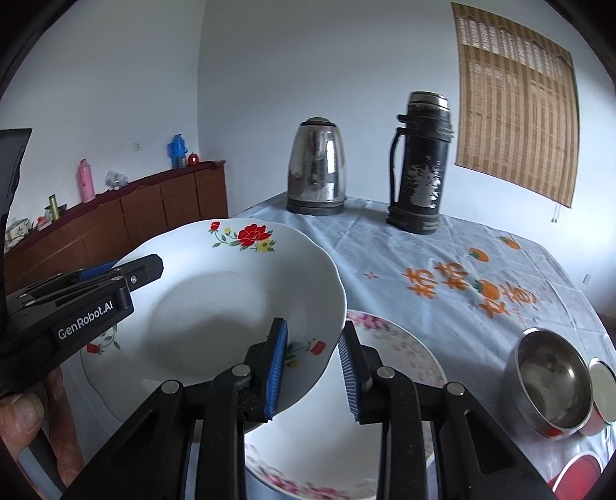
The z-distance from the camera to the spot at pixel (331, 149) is 52.0cm.
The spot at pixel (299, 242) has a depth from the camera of 17.2cm.
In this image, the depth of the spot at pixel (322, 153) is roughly 51.7cm.
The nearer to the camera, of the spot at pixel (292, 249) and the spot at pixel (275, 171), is the spot at pixel (292, 249).
